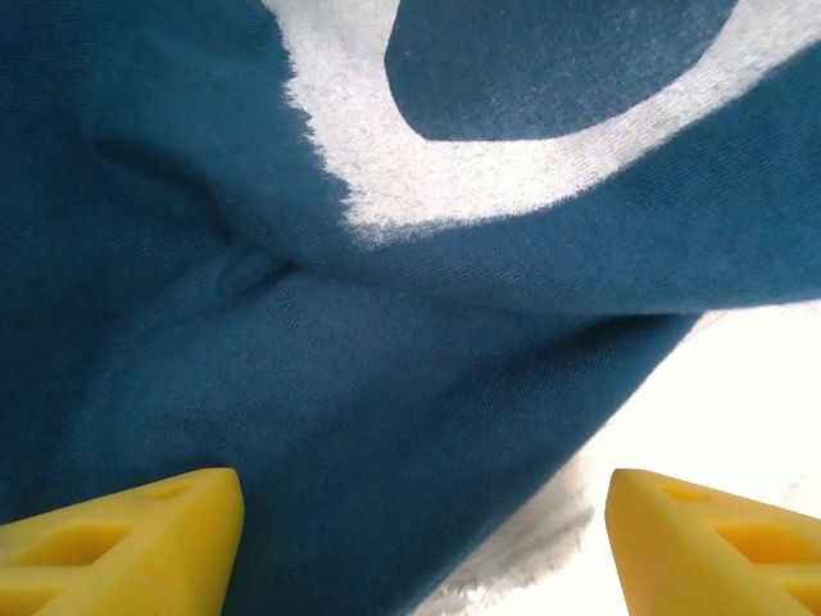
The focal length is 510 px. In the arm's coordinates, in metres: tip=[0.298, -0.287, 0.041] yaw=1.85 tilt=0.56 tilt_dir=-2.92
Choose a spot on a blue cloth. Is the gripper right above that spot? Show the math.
Blue cloth: at (394, 375)
Where the gripper would land: (422, 486)
Offset right in the image ≈ -0.006 m
Offset up in the image ≈ 0.023 m
Image right, in the arm's axes = (cos(yaw), sin(yaw)) = (cos(1.85), sin(1.85)) = (-0.276, 0.961)
Image up, in the arm's axes = (-sin(yaw), cos(yaw)) = (-0.961, -0.276)
Move = offset right * image right + offset up * image up = -0.006 * (-0.276, 0.961) + 0.023 * (-0.961, -0.276) = (-0.020, -0.012) m
New position = tip + move = (0.298, -0.287) + (-0.020, -0.012) = (0.278, -0.299) m
Distance to move = sqrt((-0.020)^2 + (-0.012)^2) = 0.023 m
Lined up (within 0.02 m)? 0.023 >= 0.02, so no
